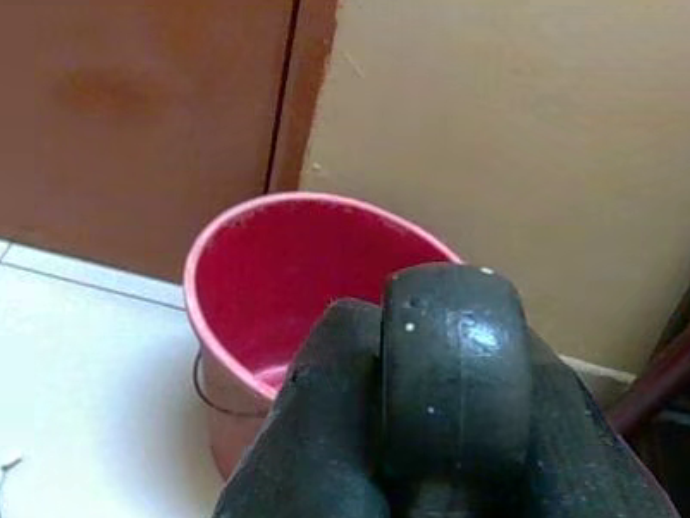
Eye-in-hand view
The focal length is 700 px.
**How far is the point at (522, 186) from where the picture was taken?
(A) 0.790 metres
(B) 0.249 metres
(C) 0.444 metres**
(A) 0.790 metres

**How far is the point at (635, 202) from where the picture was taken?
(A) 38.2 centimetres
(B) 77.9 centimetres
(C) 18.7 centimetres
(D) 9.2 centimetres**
(B) 77.9 centimetres

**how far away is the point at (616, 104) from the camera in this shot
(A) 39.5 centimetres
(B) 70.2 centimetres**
(B) 70.2 centimetres

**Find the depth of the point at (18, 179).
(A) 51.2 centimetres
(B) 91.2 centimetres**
(B) 91.2 centimetres

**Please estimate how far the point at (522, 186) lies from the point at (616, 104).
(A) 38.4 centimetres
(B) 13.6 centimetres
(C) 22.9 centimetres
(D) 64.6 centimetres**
(B) 13.6 centimetres

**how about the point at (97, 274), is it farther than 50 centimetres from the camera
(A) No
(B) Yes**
(B) Yes

